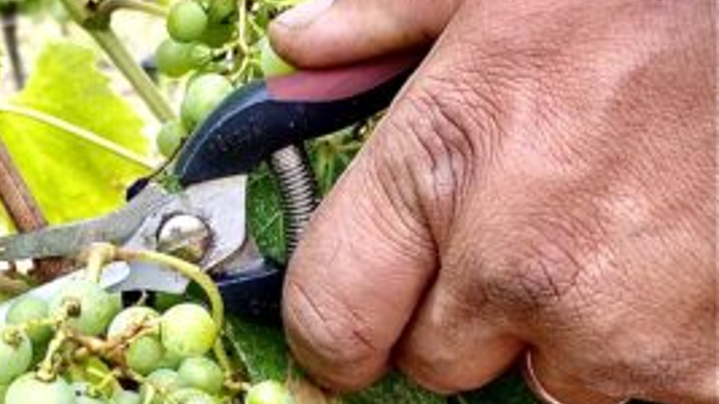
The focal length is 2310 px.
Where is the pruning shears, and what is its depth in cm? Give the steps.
Location: (219, 187)
Edge pixels: (52, 284), (418, 63)
Size in the image = sqrt((418 - 52)**2 + (284 - 63)**2) = 428 px
True size ~ 9.2 cm
Depth = focal length * true size / size in the image = 2310 * 9.2 / 428 = 49.7 cm
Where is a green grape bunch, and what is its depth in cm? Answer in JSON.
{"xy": [230, 22], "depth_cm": 53.5}
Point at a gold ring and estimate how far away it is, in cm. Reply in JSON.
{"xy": [558, 402], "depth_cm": 50.5}
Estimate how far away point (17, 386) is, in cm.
42.9
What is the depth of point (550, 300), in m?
0.472
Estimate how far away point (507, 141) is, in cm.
46.1
